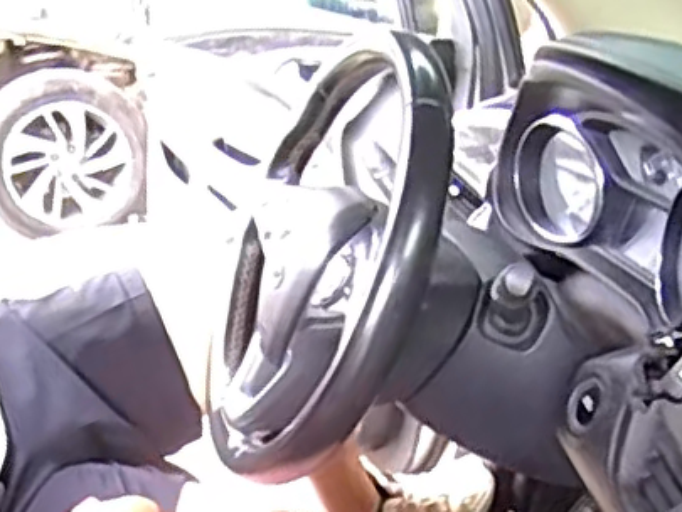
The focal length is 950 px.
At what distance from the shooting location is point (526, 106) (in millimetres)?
916

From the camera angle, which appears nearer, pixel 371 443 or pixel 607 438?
pixel 607 438

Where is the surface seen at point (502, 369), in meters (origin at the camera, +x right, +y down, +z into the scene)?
(0.124, 0.087, 0.726)

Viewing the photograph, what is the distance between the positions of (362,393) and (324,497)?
1.953 ft

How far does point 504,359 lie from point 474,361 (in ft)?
0.08

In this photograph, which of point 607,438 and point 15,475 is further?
point 15,475

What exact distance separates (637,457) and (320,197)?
1.084 ft

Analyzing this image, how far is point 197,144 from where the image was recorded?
181.1 centimetres

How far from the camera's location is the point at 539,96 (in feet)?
2.95

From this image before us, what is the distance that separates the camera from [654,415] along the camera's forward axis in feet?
2.07

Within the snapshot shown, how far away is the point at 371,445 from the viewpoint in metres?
1.51

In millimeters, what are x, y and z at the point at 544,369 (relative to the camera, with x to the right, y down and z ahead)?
(157, 87, 728)

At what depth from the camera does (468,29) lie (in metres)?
1.23

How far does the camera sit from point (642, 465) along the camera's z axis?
0.63 meters

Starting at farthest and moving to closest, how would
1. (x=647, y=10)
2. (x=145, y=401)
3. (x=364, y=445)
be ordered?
(x=364, y=445) → (x=647, y=10) → (x=145, y=401)

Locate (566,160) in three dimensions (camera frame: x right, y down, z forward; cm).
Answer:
(23.7, -10.0, 99.4)

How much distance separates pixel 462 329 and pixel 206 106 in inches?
46.32

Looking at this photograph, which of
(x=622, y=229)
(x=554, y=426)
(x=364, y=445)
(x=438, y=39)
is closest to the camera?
(x=554, y=426)

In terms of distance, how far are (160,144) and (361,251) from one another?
1311 mm

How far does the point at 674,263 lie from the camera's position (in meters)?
0.76

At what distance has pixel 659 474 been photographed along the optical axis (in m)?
0.61

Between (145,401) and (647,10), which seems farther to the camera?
(647,10)

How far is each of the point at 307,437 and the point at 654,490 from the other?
8.91 inches
